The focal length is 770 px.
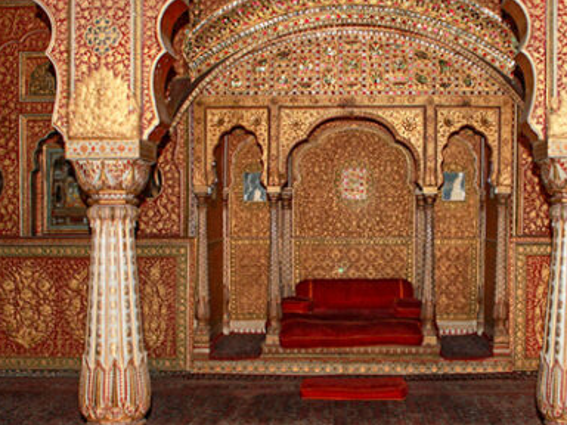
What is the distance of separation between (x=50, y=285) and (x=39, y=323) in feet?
1.37

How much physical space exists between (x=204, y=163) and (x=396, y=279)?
9.43 feet

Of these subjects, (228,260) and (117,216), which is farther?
(228,260)

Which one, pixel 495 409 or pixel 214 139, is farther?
pixel 214 139

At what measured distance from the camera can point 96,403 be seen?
474 centimetres

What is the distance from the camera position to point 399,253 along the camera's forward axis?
398 inches

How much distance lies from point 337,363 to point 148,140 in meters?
4.15

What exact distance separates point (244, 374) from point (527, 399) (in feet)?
9.62

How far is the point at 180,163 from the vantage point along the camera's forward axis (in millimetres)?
8525

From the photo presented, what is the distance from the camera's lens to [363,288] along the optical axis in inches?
378

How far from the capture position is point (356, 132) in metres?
10.1

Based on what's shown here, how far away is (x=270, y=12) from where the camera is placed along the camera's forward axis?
8289 mm

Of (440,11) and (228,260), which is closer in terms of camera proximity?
(440,11)

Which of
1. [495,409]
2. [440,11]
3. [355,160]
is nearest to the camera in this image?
[495,409]

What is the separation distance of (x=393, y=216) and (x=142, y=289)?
3.55 m

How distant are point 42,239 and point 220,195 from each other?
2.53 meters

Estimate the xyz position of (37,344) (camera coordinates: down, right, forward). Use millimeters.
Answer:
(1379, -2552, 8251)

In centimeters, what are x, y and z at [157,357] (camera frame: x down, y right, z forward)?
(153, -132, 825)

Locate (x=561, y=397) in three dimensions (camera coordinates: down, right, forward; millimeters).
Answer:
(1108, 1664, 4517)

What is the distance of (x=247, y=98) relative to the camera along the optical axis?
8729 mm

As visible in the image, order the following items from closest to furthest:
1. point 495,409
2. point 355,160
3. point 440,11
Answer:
point 495,409
point 440,11
point 355,160

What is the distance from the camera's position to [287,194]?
30.5 ft

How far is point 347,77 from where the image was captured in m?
8.65
